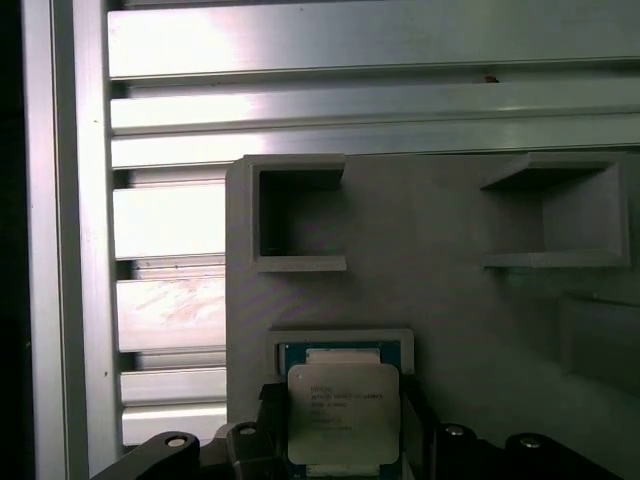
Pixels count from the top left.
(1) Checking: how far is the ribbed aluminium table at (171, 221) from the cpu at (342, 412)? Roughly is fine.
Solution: 4 in
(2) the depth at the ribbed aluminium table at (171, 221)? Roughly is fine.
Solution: 7 in
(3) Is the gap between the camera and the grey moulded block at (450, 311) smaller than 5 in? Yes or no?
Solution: No
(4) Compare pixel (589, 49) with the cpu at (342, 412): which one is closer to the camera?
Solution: The cpu at (342, 412)
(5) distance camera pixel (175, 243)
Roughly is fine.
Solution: 7 in
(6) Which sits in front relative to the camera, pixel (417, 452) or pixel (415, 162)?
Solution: Pixel (417, 452)
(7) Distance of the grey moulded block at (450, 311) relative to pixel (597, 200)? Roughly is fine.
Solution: 3 in
